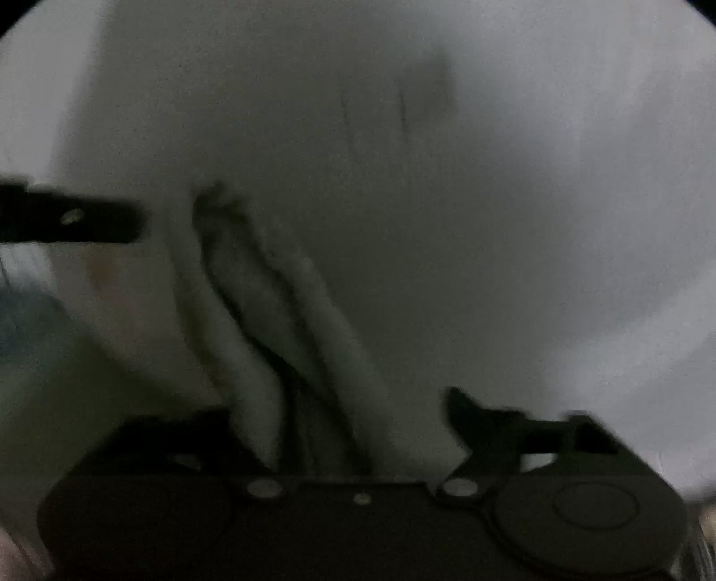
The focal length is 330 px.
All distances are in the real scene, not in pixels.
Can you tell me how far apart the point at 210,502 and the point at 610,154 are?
0.242m

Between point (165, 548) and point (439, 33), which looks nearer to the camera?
point (165, 548)

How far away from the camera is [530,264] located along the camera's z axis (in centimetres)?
19.7

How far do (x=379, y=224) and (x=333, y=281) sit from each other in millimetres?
52

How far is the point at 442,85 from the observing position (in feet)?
0.513

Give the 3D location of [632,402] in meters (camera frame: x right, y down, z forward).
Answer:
(0.249, 0.086, 0.226)

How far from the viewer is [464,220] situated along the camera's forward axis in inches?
7.57

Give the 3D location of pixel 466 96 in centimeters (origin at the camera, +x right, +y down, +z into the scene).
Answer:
(5.9, -12.3, 15.7)

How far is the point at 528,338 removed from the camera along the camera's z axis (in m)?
0.222

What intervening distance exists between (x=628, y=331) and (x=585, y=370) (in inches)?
1.93

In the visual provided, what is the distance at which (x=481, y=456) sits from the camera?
2.66 inches

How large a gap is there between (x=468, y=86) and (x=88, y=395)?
535 mm

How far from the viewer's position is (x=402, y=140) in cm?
17.7

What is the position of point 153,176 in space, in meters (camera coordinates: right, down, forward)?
(-0.171, -0.108, 0.214)

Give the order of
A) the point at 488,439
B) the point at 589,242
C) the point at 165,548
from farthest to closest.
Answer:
the point at 589,242 > the point at 488,439 > the point at 165,548

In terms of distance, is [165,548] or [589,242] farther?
[589,242]

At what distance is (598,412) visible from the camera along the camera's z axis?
0.241 meters

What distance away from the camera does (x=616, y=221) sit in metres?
0.165

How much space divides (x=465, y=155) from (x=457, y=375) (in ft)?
0.524

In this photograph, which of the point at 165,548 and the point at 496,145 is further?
the point at 496,145

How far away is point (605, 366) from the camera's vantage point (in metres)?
0.219

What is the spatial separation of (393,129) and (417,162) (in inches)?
0.97

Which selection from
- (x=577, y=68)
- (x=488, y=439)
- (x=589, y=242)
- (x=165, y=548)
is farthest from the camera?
(x=589, y=242)
